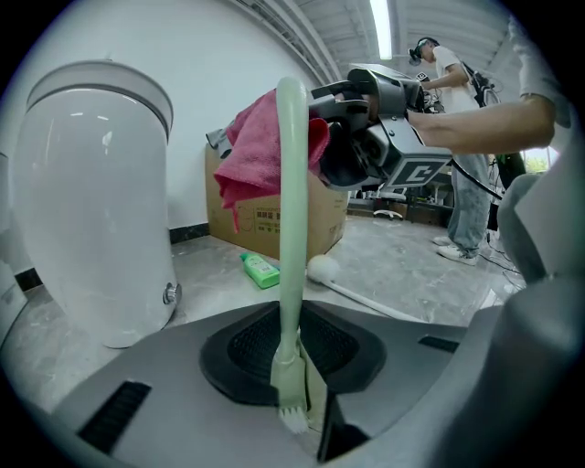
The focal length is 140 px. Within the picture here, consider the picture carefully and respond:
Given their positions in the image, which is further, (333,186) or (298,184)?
(333,186)

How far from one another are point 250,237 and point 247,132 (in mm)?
575

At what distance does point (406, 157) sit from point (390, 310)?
0.366 metres

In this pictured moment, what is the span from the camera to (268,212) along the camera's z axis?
561 mm

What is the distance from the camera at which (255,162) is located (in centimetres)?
10.8

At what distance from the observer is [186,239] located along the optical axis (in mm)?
783

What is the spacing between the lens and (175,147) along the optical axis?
603 millimetres

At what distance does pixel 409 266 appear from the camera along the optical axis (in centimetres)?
50.4

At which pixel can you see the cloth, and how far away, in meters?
(257, 156), 0.107 meters

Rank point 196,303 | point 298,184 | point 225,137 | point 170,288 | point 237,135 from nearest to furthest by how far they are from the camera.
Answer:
point 298,184 < point 237,135 < point 170,288 < point 196,303 < point 225,137

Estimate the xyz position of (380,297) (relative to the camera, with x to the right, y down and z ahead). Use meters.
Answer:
(0.263, 0.185, 0.341)

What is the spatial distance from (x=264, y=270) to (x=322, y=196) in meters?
0.318

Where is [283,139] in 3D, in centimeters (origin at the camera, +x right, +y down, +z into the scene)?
(-0.5, -6.6, 8.4)

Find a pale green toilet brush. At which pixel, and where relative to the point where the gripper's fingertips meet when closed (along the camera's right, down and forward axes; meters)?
[291, 266], offset (-0.008, -0.031, -0.015)

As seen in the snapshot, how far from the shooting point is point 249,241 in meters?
0.673

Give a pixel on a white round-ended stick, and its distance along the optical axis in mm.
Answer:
[322, 268], 395 mm

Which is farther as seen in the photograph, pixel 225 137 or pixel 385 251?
pixel 385 251

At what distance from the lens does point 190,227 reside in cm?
79.6

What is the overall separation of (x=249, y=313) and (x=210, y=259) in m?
0.584

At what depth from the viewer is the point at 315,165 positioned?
117mm
